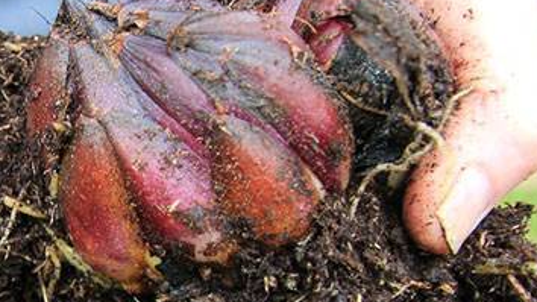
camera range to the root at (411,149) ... 0.29 meters
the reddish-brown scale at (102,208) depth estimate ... 0.29 meters
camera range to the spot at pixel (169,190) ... 0.28 meters
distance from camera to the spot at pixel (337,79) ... 0.29 meters
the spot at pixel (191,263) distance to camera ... 0.29 meters
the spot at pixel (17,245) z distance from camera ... 0.31 meters
